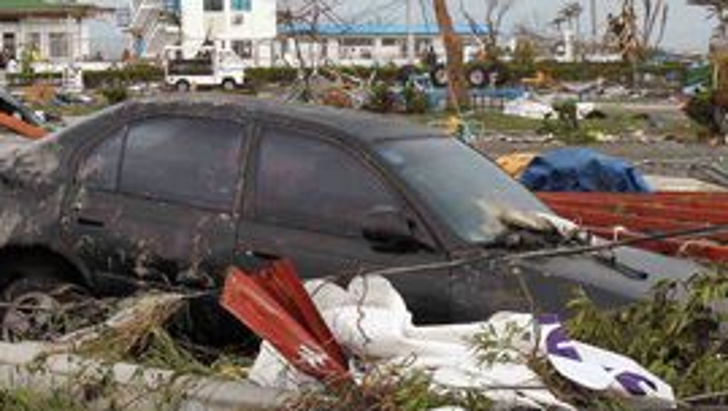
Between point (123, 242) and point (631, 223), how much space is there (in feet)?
11.8

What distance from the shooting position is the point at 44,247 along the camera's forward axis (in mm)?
6907

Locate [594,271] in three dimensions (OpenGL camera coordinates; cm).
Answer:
(98, -28, -588)

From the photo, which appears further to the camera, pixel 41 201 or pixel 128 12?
pixel 128 12

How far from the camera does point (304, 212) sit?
636 centimetres

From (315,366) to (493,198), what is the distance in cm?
173

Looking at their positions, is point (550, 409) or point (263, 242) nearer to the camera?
point (550, 409)

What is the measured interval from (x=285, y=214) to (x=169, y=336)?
766mm

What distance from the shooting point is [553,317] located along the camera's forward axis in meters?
5.38

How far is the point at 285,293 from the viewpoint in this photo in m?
5.34

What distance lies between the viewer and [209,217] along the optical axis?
653 cm

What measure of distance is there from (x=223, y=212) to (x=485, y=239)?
1.27 m

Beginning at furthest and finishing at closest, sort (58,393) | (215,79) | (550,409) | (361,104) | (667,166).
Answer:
(215,79)
(361,104)
(667,166)
(58,393)
(550,409)

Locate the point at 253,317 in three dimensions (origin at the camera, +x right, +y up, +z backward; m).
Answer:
(-0.42, -0.42, -5.31)

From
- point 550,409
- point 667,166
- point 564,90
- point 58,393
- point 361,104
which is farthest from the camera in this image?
point 564,90

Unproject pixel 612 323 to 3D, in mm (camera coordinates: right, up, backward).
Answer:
(934, -441, -5203)

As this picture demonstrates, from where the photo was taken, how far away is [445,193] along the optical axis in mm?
6368

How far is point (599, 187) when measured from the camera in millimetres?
11317

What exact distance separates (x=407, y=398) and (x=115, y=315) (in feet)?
5.94

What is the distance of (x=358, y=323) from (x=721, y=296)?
1.36 m

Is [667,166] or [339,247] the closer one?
[339,247]

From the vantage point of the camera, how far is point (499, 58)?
5341 cm

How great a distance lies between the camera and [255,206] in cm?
647
